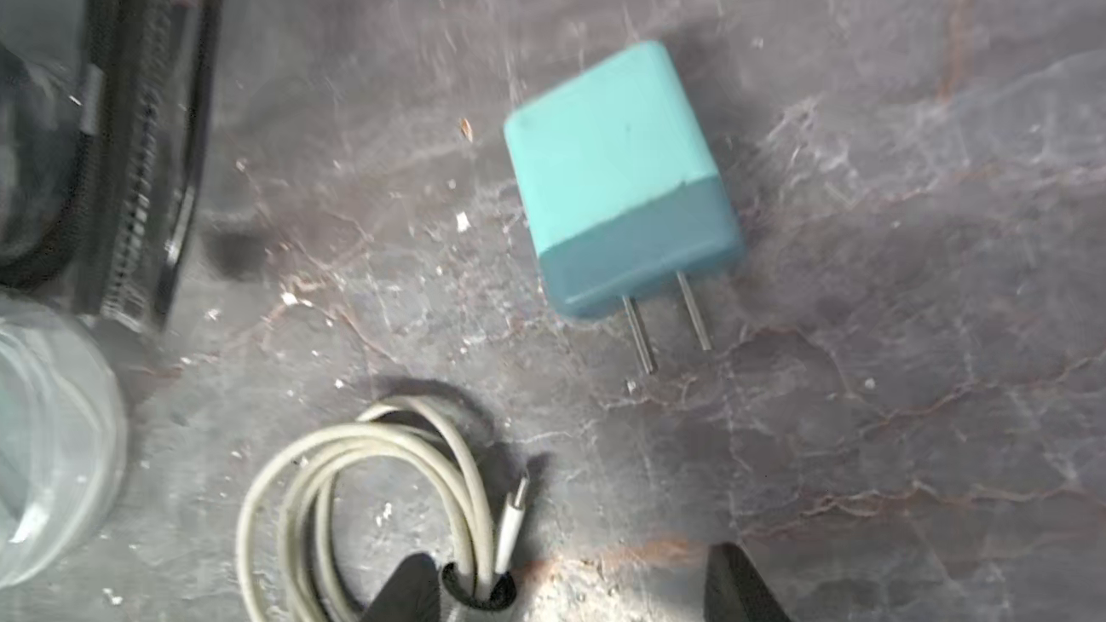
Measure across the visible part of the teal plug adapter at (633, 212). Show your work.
Physical size ≈ 4.1 cm
Edge pixels: (535, 251), (720, 178)
Size in pixels = sqrt((720 - 535)^2 + (251 - 178)^2) = 199 px
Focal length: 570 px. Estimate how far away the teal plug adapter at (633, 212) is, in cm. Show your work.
Depth = focal length * physical size / size in pixels = 570 * 4.1 / 199 = 11.7 cm
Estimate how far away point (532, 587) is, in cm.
14.5
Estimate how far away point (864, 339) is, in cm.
12.4
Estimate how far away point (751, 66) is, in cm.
13.7
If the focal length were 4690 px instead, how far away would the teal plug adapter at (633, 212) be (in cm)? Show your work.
Depth = focal length * physical size / size in pixels = 4690 * 4.1 / 199 = 96.6 cm
